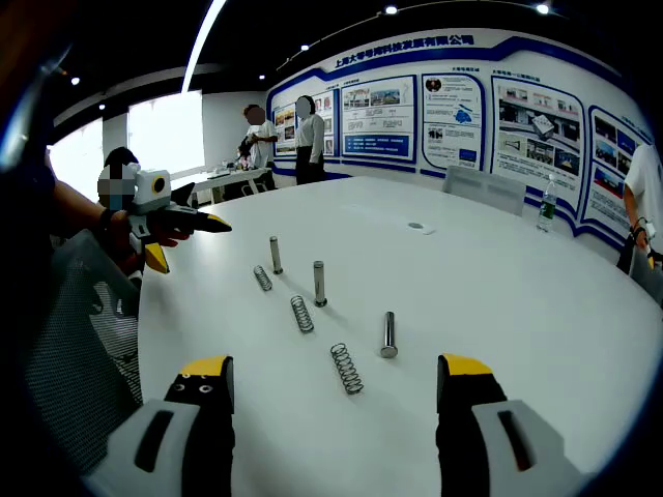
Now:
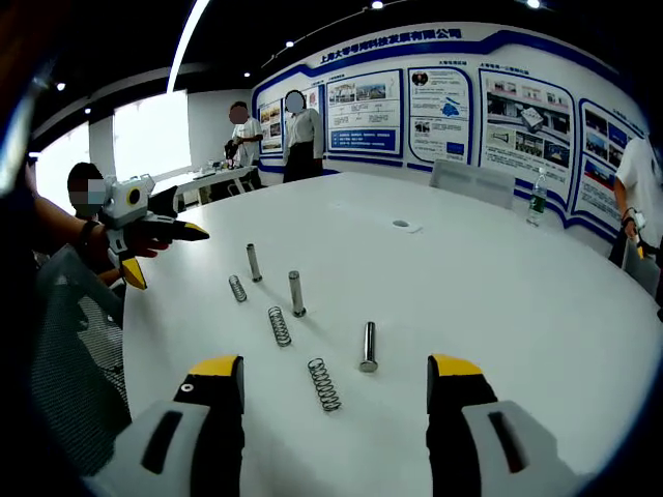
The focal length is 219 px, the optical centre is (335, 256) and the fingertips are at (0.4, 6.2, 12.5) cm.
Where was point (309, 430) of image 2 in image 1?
[329, 414]
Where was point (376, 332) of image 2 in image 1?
[395, 321]
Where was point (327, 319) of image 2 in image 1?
[347, 309]
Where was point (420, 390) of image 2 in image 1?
[431, 388]
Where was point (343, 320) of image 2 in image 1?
[363, 310]
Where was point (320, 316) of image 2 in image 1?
[339, 307]
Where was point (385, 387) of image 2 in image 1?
[404, 373]
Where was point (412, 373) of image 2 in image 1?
[427, 364]
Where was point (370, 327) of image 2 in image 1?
[389, 317]
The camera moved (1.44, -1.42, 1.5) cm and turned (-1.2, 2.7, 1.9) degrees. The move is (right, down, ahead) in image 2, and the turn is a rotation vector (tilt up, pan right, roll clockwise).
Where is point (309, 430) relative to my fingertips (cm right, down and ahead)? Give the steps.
Match in image 1: (329, 414)
Lens distortion: too large to triangulate
Depth ≈ 13.3 cm
Right of the camera ≈ -2.1 cm
Down from the camera ≈ 13.8 cm
Offset = (right, down, depth) - fingertips = (-2.1, 13.8, 13.3) - (0.4, 6.2, 12.5) = (-2.5, 7.6, 0.8) cm
Between the fingers? no
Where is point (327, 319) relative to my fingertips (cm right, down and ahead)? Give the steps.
Match in image 1: (347, 309)
Lens distortion: small
Corrected for the turn = (347, 309) rotated by (1.2, -2.7, -1.9) degrees = (338, 304)
Parallax in y = 304 - 319 = -15 px
Pixels from centre = 304 - 256 = 48 px
Depth = (focal length × move down - pixels from centre × move ahead) / parallax = (219 × (-1.42) - 48 × 1.5) / (-15) = (-310.98 - 72) / (-15) = -382.98 / (-15) = 25.5 cm
Right of the camera ≈ -0.9 cm
Down from the camera ≈ 7.6 cm
Offset = (right, down, depth) - fingertips = (-0.9, 7.6, 25.5) - (0.4, 6.2, 12.5) = (-1.3, 1.4, 13.0) cm
Between the fingers? no
